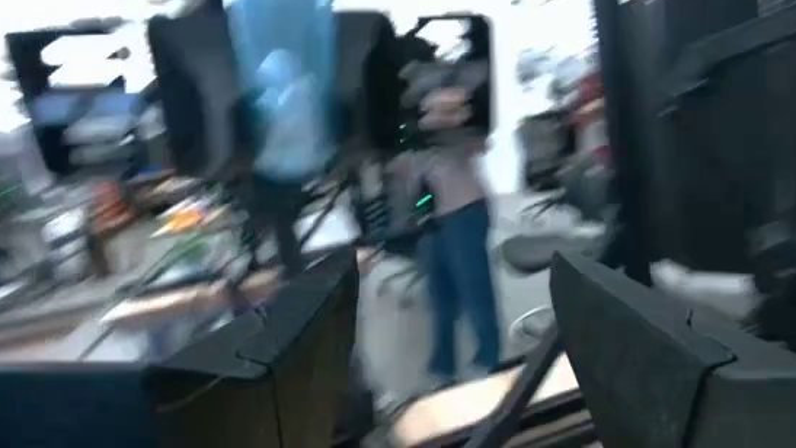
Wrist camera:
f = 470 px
Q: State the gripper-frame displacement from the fingertips to the blurred bottle at x=281, y=56. (Unit: centimetres) Round it. Positive means right and up and forward.
A: [-7, +4, +10]
